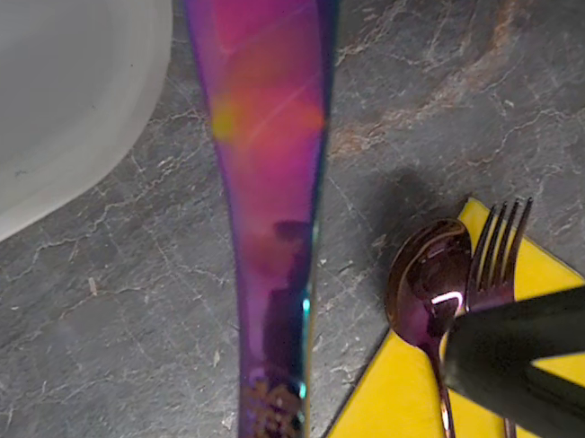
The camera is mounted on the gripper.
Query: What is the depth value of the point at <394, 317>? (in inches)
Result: 9.1
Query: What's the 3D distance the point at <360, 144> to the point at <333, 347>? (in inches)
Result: 3.0
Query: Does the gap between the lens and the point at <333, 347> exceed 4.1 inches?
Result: yes
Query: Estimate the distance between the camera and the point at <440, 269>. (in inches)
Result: 8.7
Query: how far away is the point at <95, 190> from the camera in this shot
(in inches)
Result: 8.5
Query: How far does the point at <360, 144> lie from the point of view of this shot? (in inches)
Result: 9.3
